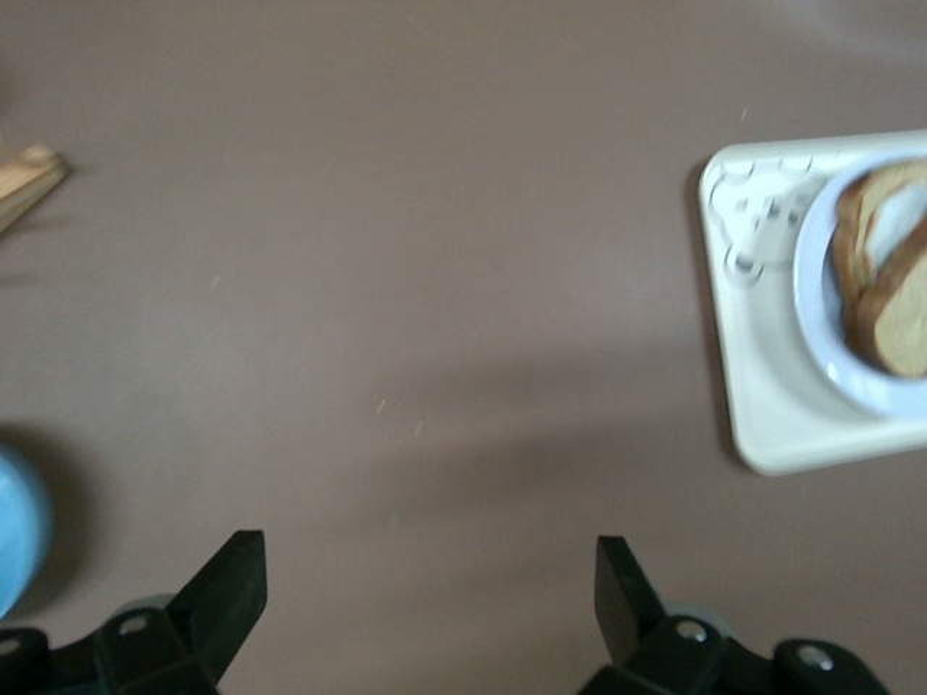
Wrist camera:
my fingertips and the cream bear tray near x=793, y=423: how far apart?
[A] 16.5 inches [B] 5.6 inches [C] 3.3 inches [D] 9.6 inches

A

